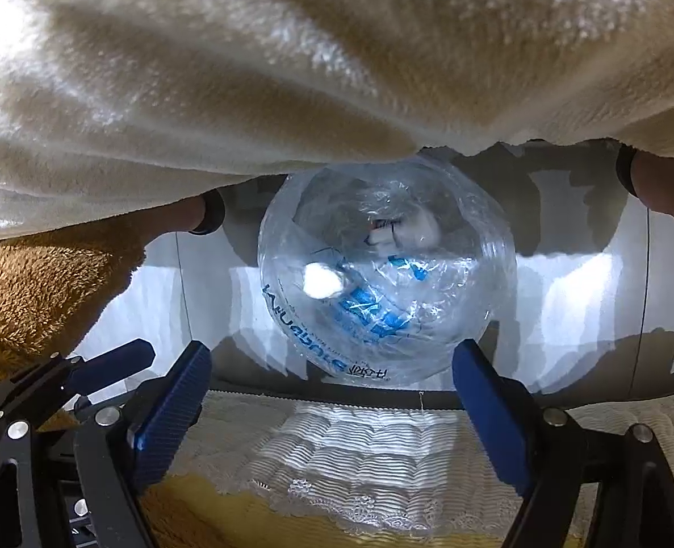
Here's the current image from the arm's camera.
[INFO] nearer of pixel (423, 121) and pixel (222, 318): pixel (423, 121)
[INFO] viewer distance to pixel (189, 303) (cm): 63.9
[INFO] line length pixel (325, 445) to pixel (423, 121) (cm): 35.4
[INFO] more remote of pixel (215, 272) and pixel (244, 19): pixel (215, 272)
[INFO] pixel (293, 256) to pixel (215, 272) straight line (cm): 26.0
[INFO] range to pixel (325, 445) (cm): 34.6
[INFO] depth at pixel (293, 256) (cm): 39.5
